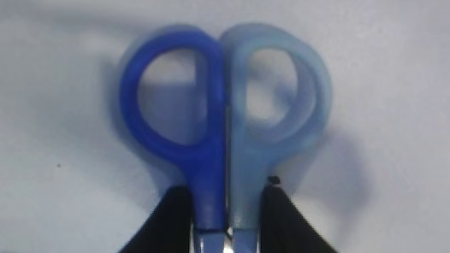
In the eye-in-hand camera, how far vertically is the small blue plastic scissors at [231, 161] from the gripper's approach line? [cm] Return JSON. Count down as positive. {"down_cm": -2.0}
